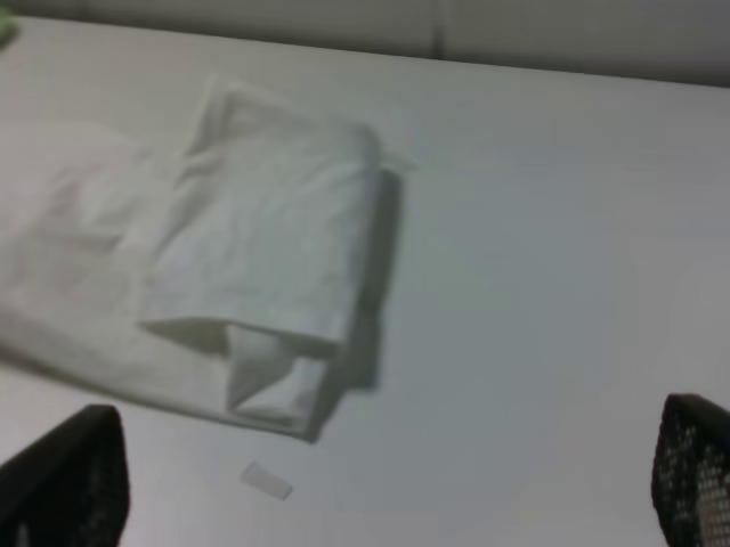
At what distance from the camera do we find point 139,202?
0.49 m

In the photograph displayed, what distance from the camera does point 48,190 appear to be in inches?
19.78

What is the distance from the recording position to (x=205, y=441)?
37.1cm

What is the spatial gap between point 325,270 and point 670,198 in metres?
0.25

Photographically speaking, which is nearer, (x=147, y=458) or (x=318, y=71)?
(x=147, y=458)

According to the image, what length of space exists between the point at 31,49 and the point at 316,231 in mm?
395

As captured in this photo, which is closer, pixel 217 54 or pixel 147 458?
pixel 147 458

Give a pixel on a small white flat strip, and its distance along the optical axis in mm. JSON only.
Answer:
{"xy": [265, 482], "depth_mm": 355}

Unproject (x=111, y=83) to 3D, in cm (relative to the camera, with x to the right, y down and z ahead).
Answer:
(-22.2, -17.2, 61.2)

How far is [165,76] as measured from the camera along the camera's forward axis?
618 mm

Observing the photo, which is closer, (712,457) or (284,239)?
(712,457)

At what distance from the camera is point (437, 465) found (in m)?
0.35

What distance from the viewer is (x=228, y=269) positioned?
441mm

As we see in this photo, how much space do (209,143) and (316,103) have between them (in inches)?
4.10

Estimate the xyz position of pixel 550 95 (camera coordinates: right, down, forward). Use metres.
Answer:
(0.158, -0.154, 0.581)

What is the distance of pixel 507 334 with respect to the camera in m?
0.40

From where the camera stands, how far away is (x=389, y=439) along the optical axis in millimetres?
364

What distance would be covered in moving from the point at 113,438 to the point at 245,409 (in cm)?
26.0
